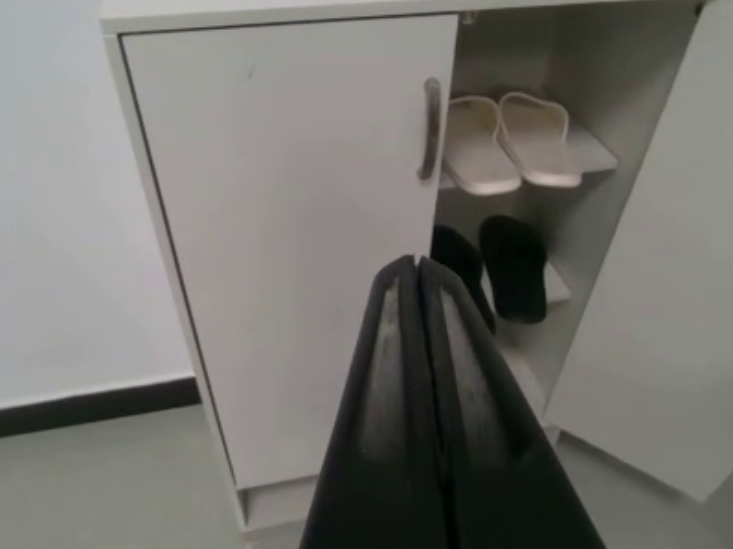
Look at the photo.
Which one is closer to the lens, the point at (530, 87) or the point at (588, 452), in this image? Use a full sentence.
Between the point at (530, 87) and the point at (588, 452), the one closer to the camera is the point at (530, 87).
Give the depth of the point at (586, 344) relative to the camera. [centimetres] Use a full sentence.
From the viewpoint of this photo, the point at (586, 344) is 87.2 centimeters away.
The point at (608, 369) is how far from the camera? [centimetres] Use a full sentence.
The distance from the camera to the point at (608, 369) is 88.2 centimeters.
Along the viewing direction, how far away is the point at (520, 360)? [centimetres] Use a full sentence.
Relative to the camera, the point at (520, 360) sits at a depth of 109.0 centimeters.
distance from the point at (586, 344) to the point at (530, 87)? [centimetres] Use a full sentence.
The point at (586, 344) and the point at (530, 87) sit about 39.5 centimeters from each other.
